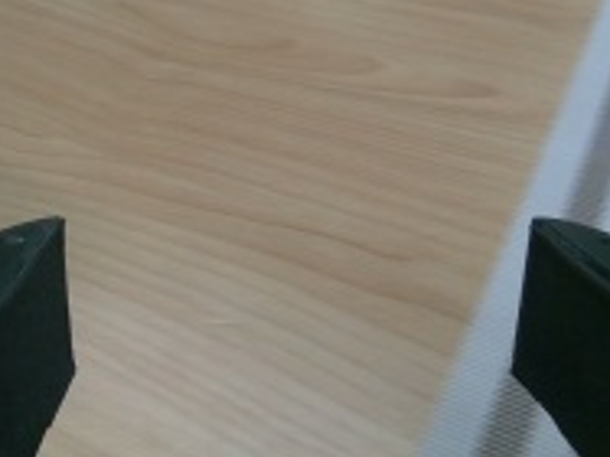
[request] is pixel 455,168 closer than 16 cm to the camera
Answer in JSON.
[reply] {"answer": false}
[request] How much extra depth does pixel 455,40 have over pixel 380,386? Report lengths in cm. Answer in JSON.
[reply] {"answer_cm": 10.4}
[request] depth check: pixel 285,331 beyond pixel 148,1? Answer in JSON.
[reply] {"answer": false}
[request] 5 cm: is pixel 17,285 farther than that from the camera? Answer in JSON.
[reply] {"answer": true}
[request] Checking: how far is pixel 233,455 from my camera right now? Report lengths in cm. Answer in JSON.
[reply] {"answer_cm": 19.9}
[request] How far do you reckon pixel 285,331 is from pixel 455,168? Report lengths in cm. Answer in JSON.
[reply] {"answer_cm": 9.2}
